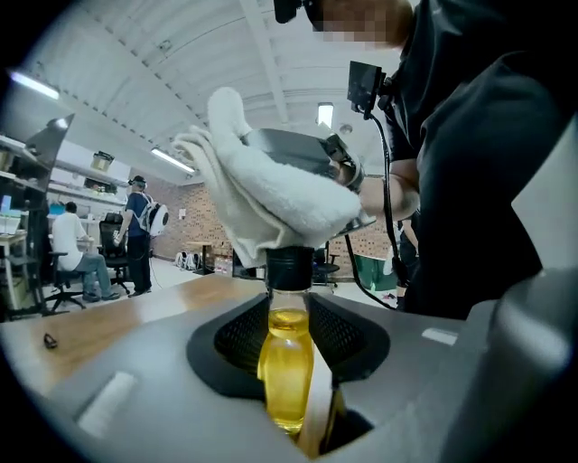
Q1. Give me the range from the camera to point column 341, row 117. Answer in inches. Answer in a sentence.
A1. Relative to the camera, point column 341, row 117 sits at a depth of 72.4 in.

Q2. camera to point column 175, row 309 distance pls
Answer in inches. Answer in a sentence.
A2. Point column 175, row 309 sits 10.7 in from the camera.

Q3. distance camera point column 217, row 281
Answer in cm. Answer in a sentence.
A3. Seen from the camera, point column 217, row 281 lies at a depth of 54.8 cm.

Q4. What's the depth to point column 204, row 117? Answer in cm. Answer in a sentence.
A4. From the viewpoint of this photo, point column 204, row 117 is 174.9 cm away.

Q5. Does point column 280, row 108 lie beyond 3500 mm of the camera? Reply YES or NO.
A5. NO

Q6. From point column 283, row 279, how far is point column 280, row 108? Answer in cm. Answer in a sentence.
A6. The vector from point column 283, row 279 to point column 280, row 108 has a length of 230.0 cm.

